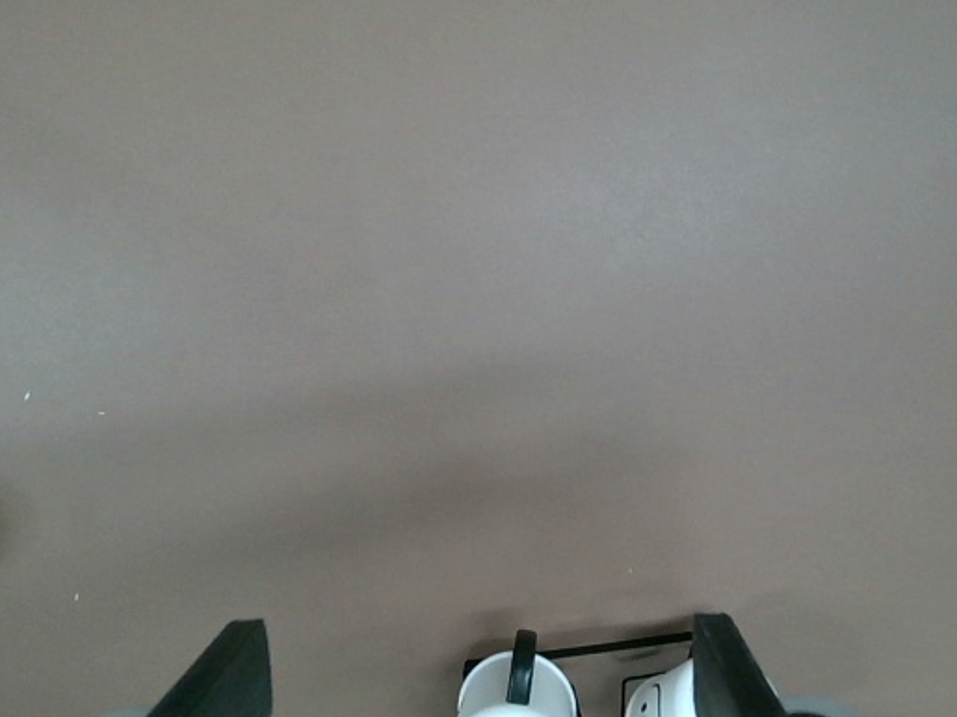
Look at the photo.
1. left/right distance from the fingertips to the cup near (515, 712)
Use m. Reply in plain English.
The left/right displacement of the cup near (515, 712) relative to the tool tip is 0.003 meters right.
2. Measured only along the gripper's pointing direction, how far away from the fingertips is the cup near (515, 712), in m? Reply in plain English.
Along the gripper's pointing direction, the cup near (515, 712) lies ahead of the fingertips by 0.308 meters.
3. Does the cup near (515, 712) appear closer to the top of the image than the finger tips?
No.
